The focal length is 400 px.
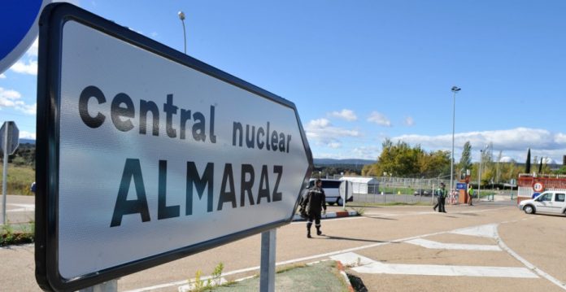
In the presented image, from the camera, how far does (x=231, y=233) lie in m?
1.80

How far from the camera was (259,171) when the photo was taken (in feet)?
6.82

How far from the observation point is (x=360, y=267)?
7.63m

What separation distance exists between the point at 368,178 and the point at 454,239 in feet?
123

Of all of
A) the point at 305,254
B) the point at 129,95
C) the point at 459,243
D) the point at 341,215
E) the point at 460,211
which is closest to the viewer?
the point at 129,95

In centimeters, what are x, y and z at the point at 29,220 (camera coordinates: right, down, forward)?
(-686, 200, 1079)

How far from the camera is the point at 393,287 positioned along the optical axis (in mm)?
6340

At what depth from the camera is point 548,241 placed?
12.3 metres

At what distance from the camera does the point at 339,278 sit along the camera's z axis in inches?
239

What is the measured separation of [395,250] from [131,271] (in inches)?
353

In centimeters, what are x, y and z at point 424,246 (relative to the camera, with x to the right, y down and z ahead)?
(362, 255, 1015)

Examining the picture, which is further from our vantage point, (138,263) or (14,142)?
(14,142)

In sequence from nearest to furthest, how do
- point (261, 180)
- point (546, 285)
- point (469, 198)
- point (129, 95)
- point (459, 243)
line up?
point (129, 95) < point (261, 180) < point (546, 285) < point (459, 243) < point (469, 198)

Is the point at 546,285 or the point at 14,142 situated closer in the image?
the point at 546,285

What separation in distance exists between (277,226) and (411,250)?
8086 mm

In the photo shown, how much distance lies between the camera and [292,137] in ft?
8.28

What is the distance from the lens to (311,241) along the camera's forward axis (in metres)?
10.4

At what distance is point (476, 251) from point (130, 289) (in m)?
7.99

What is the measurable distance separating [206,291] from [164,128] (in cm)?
424

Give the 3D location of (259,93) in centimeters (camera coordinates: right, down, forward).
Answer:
(-13, -27, 209)

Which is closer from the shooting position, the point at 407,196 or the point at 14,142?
the point at 14,142

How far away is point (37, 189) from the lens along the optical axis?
93 cm

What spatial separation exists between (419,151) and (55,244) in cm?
7529
